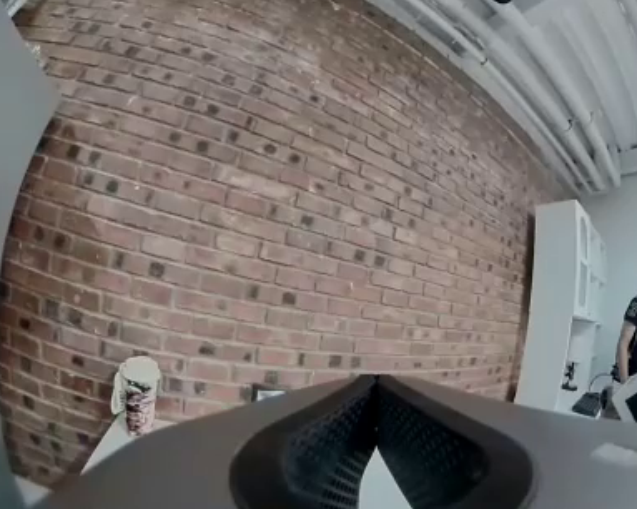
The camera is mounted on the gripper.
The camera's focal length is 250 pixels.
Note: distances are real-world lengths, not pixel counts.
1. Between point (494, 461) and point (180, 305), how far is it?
70.1 centimetres
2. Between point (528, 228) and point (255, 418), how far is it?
167.9 centimetres
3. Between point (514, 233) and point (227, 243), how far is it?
137.9 centimetres
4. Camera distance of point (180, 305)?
61.7 centimetres
